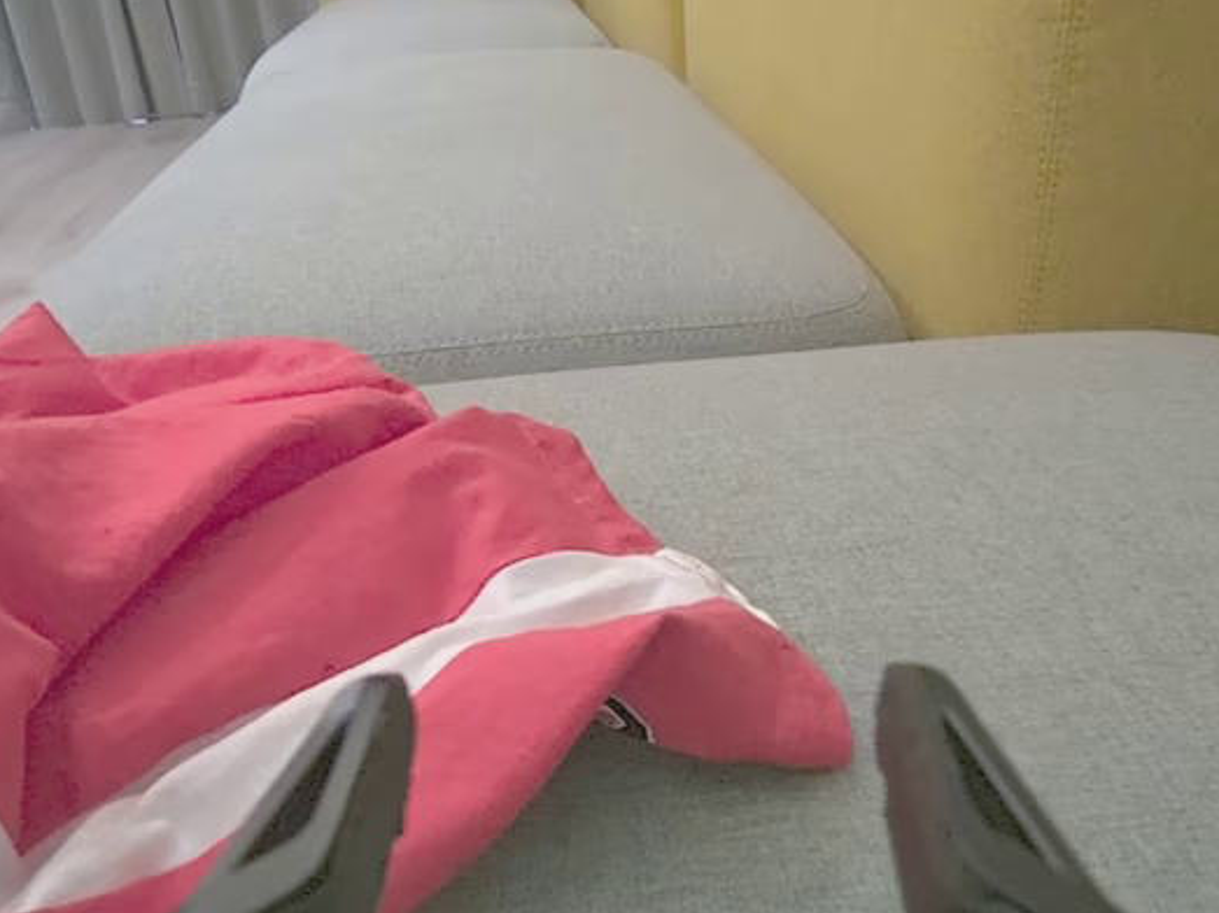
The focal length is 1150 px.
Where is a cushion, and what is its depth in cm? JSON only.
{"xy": [497, 215], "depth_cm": 73.5}
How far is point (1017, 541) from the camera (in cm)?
33.1
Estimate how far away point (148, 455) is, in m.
0.258
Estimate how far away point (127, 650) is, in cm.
23.5
